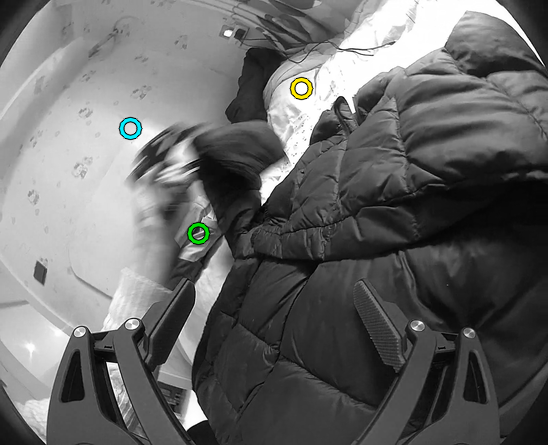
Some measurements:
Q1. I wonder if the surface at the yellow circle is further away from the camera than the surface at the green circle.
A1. yes

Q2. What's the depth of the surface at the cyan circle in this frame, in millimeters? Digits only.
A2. 832

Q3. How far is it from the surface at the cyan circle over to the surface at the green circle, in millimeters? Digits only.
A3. 814

